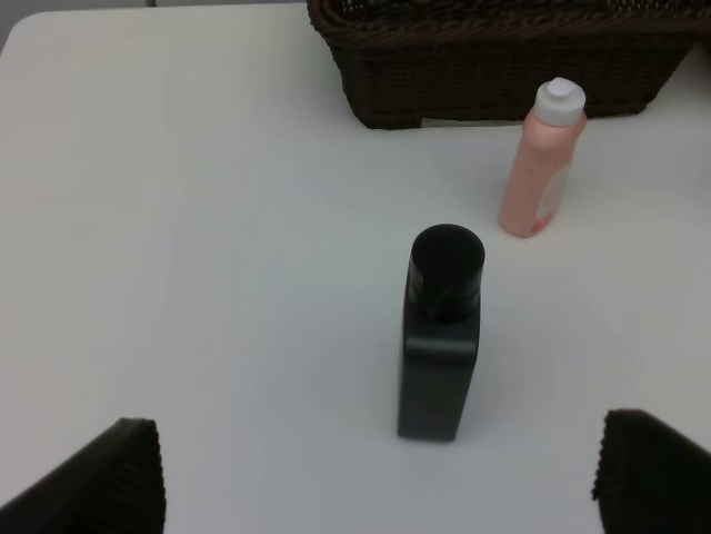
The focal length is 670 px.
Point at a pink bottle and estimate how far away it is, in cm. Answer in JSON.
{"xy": [553, 125], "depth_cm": 38.3}
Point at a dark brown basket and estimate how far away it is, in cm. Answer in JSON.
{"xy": [416, 60], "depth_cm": 47.0}
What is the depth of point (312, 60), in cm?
59.5
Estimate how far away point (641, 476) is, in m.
0.105
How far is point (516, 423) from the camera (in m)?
0.385
